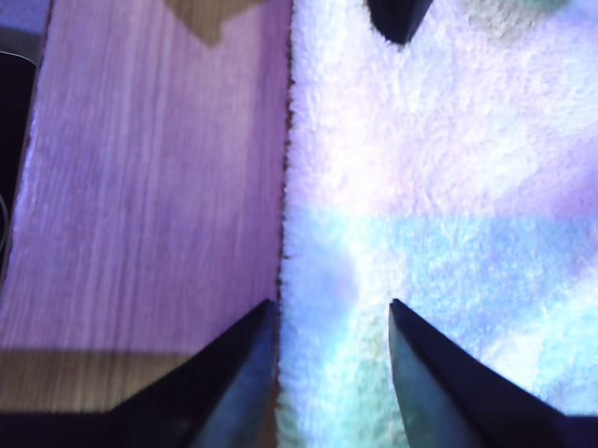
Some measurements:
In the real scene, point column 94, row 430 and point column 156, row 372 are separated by 7 centimeters, point to point.
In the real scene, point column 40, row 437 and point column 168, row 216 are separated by 8 centimeters, point to point.
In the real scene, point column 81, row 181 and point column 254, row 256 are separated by 5 centimeters, point to point.
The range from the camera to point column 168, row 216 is 13 centimeters.
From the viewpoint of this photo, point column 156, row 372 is 12 centimeters away.
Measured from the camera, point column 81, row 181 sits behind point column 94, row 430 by 6 centimeters.
